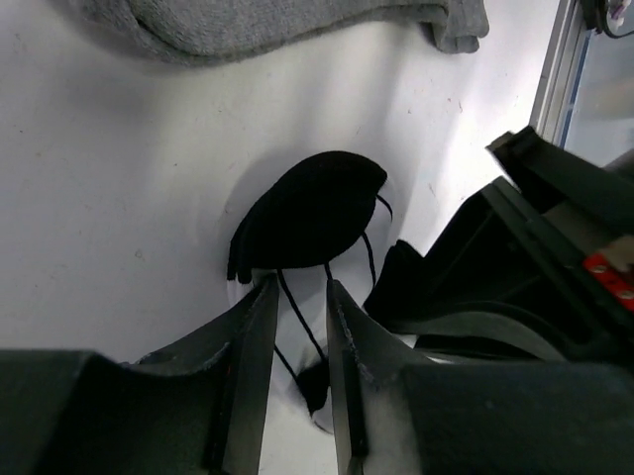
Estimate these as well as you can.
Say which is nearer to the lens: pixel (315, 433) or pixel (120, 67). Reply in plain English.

From the camera's viewpoint, the closer of pixel (315, 433) and pixel (120, 67) is pixel (120, 67).

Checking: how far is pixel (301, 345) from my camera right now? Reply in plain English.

From the lens, pixel (301, 345) is about 17.3 centimetres away.

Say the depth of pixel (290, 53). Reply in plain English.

As far as I can tell, pixel (290, 53) is 14.9 centimetres from the camera.

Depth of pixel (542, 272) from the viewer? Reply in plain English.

The distance from the camera to pixel (542, 272) comes out to 10.2 centimetres.

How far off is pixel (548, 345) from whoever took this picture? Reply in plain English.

Pixel (548, 345) sits 8.9 centimetres from the camera.

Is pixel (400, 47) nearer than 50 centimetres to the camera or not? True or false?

True.

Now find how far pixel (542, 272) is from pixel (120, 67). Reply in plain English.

The actual distance between pixel (120, 67) and pixel (542, 272) is close to 12.9 centimetres.

